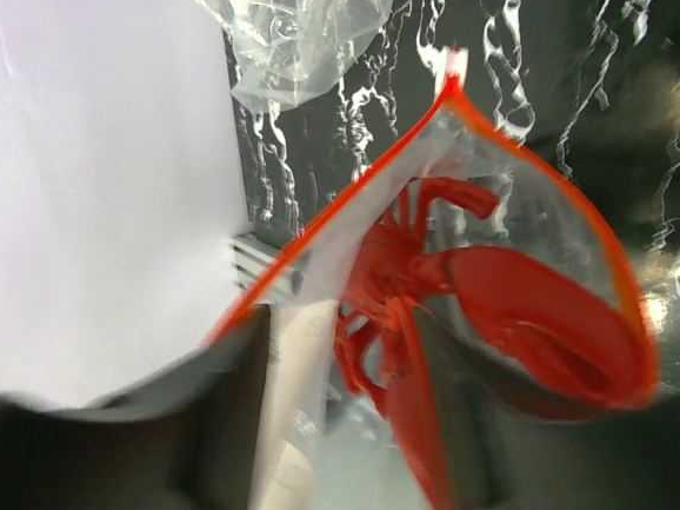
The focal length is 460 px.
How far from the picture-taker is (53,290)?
544mm

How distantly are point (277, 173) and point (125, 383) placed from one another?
0.364 metres

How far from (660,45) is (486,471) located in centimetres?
22.7

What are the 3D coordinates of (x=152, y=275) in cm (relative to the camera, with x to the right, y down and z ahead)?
(-24.9, 2.7, 61.2)

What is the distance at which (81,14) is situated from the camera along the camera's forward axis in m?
0.490

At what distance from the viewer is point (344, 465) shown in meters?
0.564

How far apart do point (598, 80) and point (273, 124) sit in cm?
33.6

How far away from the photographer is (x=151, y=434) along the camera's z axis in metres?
0.054

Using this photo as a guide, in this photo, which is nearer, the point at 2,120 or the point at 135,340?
the point at 2,120

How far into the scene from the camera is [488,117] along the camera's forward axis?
0.286 metres

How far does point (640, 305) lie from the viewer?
0.242 metres

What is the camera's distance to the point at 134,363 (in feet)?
2.062

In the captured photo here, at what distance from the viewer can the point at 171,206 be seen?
0.603m

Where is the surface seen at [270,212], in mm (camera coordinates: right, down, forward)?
(-84, -51, 555)

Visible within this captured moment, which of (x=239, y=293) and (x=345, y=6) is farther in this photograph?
(x=239, y=293)

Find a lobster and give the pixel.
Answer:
(482,282)

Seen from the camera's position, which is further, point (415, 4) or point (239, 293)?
point (239, 293)

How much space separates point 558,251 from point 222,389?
23.8 cm
